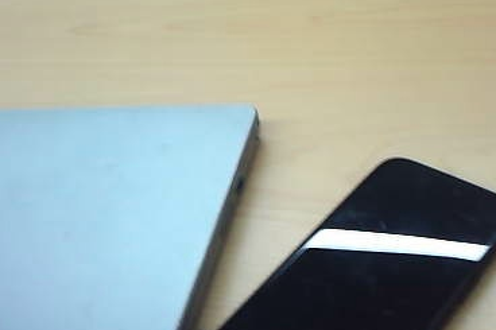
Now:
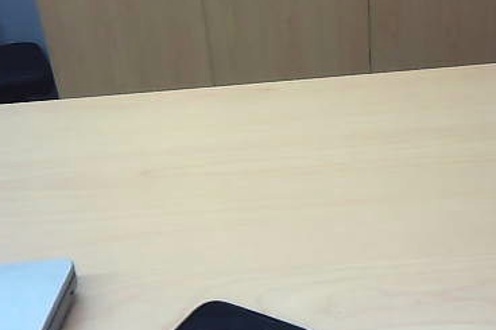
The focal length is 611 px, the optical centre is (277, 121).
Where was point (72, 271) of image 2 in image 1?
[256, 117]
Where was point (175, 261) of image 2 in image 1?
[353, 113]
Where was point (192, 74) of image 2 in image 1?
out of view
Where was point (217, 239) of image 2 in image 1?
[395, 92]
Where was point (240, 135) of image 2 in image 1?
out of view
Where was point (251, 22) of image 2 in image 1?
out of view
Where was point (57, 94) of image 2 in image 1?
out of view
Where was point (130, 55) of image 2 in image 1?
out of view
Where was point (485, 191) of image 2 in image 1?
out of view
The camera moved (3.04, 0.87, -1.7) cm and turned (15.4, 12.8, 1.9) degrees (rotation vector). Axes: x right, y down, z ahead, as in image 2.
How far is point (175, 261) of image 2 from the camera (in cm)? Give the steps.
Match in image 1: (353, 113)
Lens distortion: small
Corrected for the turn = (353, 113) rotated by (-15.4, -12.8, -1.9) degrees = (218, 281)
Disparity in x = 218 - 175 = 43 px
Pixels from centre = 218 - 277 = -59 px
Depth = (focal length * move right - pixels from centre * move ahead) / disparity = (611 * 3.04 - (-59) * (-1.7)) / 43 = (1857.44 - 100.3) / 43 = 1757.14 / 43 = 40.9 cm
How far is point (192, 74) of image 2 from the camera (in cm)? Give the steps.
Match in image 1: out of view, so can't triangulate
Estimated depth ~ 197.4 cm
